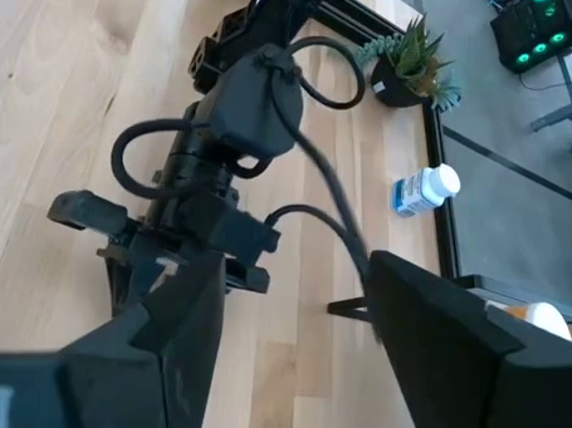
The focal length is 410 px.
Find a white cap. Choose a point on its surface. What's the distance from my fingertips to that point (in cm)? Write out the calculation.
Where the fingertips would meet: at (297, 269), depth ≈ 10.9 cm
White cap: at (445, 182), depth ≈ 51.7 cm
Ahead = object depth - fingertip depth = 51.7 - 10.9 = 40.8 cm
Right of the fingertips ≈ 22.9 cm
Down from the fingertips ≈ -4.2 cm
Total distance = √(ahead² + right² + down²) = √(40.8² + 22.9² + (-4.2)²) = 47.0 cm
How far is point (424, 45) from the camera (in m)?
0.56
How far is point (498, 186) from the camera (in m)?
2.51
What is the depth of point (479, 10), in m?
3.36
